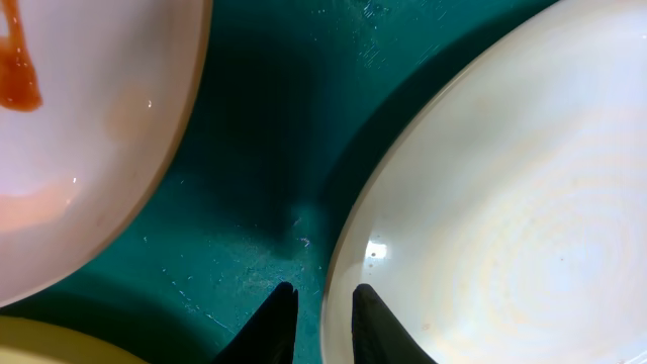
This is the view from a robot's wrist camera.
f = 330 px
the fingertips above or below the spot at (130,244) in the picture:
below
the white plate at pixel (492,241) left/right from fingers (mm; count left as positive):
-56
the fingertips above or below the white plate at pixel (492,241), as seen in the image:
below
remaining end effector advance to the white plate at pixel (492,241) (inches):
0.7
